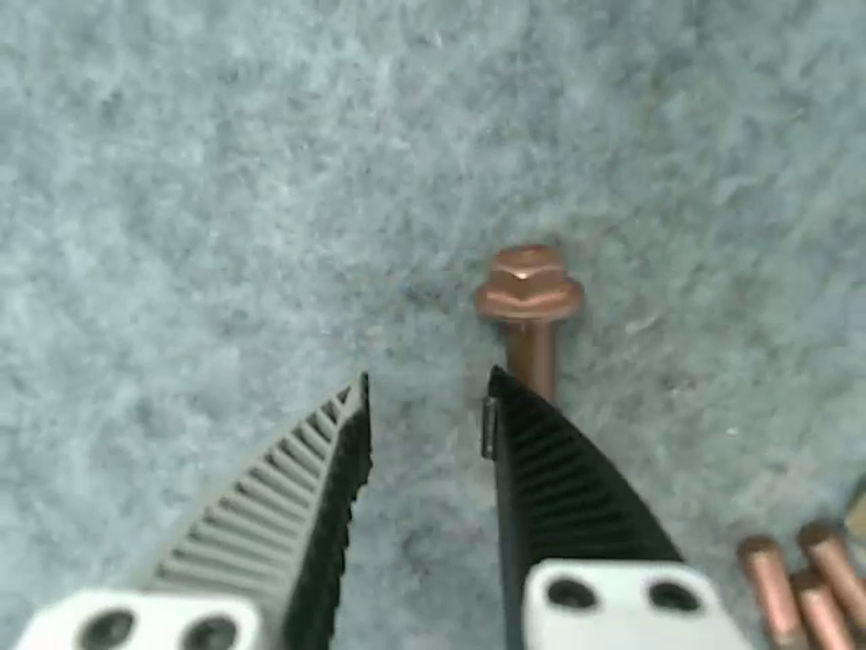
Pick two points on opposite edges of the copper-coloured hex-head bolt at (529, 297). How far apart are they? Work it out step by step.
Actual size ≈ 2.8 cm
Endpoints: (508, 368), (545, 247)
Size in pixels = √((545 - 508)² + (368 - 247)²) = 127 px
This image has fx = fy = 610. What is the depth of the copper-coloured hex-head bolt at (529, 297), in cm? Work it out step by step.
Distance = focal length × actual size / size in pixels = 610 × 2.8 / 127 = 13.4 cm
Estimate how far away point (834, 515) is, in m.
0.158
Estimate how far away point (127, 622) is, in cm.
7.2
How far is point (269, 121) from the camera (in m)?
0.120
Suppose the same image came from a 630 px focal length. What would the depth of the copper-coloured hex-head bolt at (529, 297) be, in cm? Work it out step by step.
Distance = focal length × actual size / size in pixels = 630 × 2.8 / 127 = 13.9 cm
